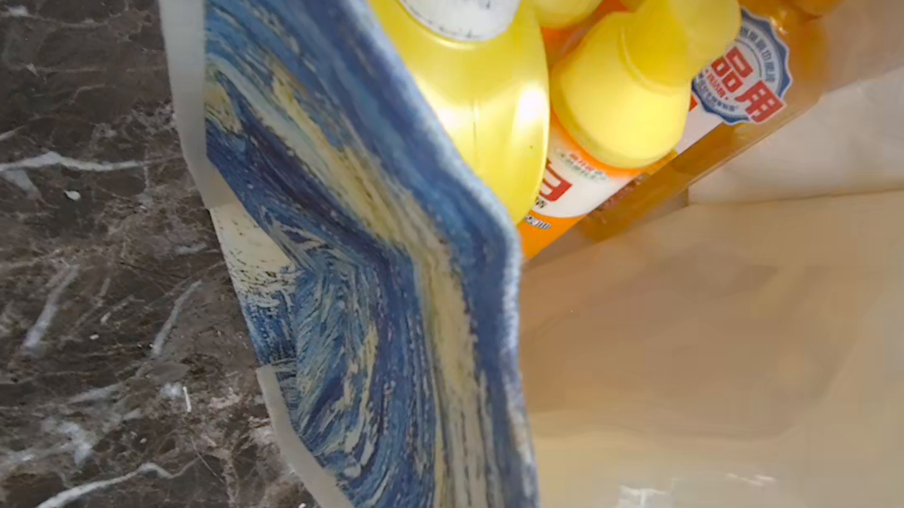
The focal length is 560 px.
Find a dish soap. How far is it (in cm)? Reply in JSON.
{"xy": [618, 86], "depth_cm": 18.1}
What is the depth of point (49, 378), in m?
0.272
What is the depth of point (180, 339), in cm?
29.7
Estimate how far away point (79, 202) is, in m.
0.296
